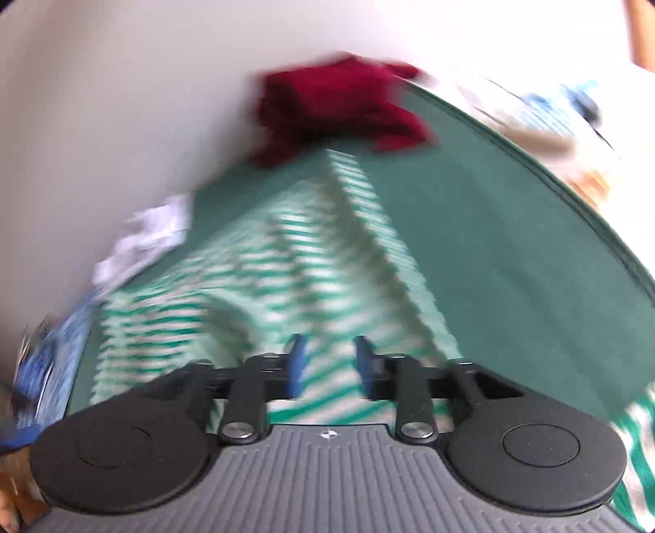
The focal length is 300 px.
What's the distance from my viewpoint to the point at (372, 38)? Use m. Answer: The depth of the point at (372, 38) is 0.434 meters.
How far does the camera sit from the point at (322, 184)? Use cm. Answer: The depth of the point at (322, 184) is 40.1 centimeters.
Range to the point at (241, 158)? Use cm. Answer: The point at (241, 158) has a depth from the camera of 57.2 centimeters.
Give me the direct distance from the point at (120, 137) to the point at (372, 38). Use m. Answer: The straight-line distance between the point at (120, 137) and the point at (372, 38) is 0.528 meters.
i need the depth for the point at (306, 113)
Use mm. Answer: The camera sees the point at (306, 113) at a depth of 380 millimeters.
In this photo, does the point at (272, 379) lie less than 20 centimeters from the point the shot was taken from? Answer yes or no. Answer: Yes.
